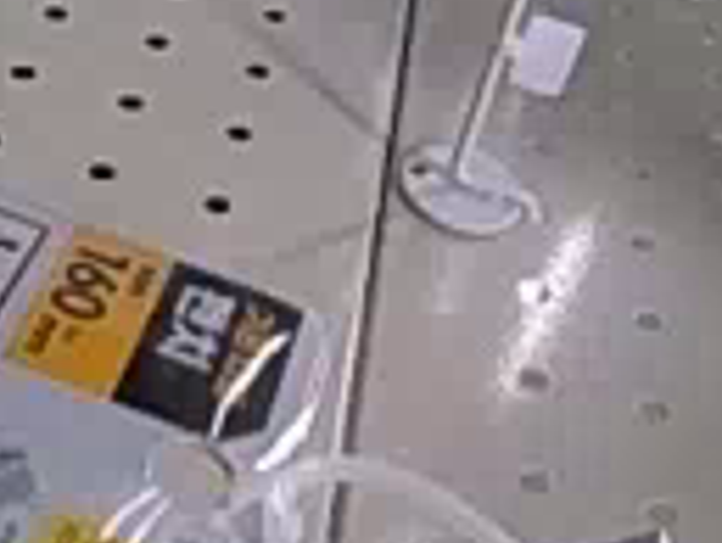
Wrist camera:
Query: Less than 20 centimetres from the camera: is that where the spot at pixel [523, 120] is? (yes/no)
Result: no
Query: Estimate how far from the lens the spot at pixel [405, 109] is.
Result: approximately 34.3 centimetres
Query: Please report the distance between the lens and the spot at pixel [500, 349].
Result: approximately 28.5 centimetres
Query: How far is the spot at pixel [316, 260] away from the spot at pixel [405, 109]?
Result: approximately 7.2 centimetres
